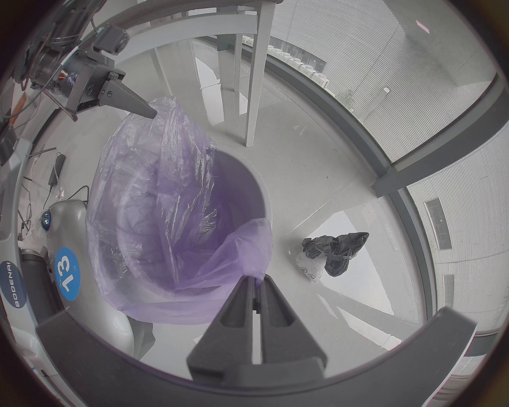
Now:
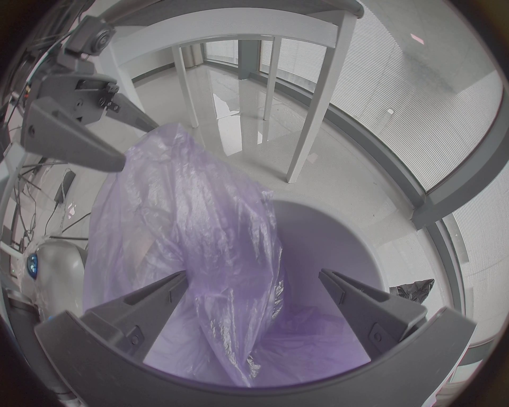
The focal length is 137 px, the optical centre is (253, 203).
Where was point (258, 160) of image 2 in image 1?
[225, 127]
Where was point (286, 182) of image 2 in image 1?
[245, 146]
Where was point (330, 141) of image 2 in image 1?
[298, 111]
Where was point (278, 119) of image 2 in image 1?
[251, 90]
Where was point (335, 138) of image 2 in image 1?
[304, 109]
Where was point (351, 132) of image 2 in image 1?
[323, 104]
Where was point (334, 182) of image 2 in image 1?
[292, 147]
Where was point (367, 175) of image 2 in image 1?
[329, 143]
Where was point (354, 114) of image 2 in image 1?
[328, 87]
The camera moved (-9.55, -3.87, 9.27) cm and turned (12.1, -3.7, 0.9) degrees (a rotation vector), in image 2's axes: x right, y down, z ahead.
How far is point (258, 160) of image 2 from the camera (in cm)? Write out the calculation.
In image 1: (225, 127)
Lens distortion: too large to triangulate
Estimated depth ≈ 46.0 cm
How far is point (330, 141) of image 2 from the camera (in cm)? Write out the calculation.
In image 1: (298, 111)
Lens distortion: too large to triangulate
Estimated depth ≈ 52.6 cm
